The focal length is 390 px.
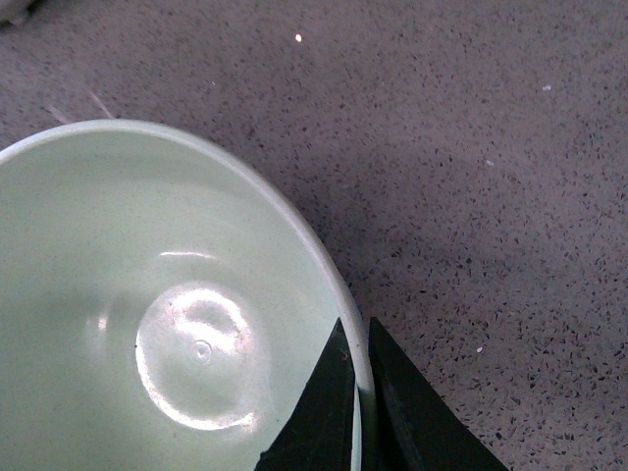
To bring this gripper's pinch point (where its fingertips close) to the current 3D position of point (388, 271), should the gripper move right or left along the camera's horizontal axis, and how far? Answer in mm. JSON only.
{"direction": "right", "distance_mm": 28}

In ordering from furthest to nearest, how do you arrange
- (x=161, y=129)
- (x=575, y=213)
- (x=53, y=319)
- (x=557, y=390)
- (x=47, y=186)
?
(x=575, y=213)
(x=557, y=390)
(x=53, y=319)
(x=47, y=186)
(x=161, y=129)

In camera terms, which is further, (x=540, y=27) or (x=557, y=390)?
(x=540, y=27)

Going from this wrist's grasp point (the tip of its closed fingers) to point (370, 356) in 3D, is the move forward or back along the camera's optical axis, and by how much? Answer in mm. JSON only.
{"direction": "back", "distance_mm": 18}

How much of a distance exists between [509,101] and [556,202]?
6.0 centimetres

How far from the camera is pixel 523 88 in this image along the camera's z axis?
21.0 cm

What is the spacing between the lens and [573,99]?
20.7 cm

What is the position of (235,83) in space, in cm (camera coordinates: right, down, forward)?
(-4.6, -9.0, 22.4)

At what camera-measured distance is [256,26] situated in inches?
9.20

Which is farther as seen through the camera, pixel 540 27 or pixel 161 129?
pixel 540 27

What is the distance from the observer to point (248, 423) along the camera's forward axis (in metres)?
0.139

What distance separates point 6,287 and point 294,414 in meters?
0.114

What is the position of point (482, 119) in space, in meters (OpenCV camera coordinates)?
(0.089, -0.065, 0.207)

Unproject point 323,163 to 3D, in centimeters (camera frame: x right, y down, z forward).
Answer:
(0.5, -4.1, 20.6)

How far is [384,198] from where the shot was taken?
0.651ft

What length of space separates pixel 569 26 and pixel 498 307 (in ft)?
0.549

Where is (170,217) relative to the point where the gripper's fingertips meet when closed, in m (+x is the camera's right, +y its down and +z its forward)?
(-0.056, -0.030, 0.030)

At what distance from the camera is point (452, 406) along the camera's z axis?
0.560 ft

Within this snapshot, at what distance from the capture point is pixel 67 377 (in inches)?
5.50

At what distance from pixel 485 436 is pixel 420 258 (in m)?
0.082

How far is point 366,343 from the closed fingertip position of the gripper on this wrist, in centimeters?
1.6

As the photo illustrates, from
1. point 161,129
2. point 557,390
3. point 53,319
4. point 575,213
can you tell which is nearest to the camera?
point 161,129

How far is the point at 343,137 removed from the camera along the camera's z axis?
21.0cm

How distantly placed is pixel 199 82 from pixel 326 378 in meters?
0.203

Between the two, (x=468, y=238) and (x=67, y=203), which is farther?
(x=468, y=238)

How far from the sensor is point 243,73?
225 mm

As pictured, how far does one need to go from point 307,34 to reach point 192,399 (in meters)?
0.204
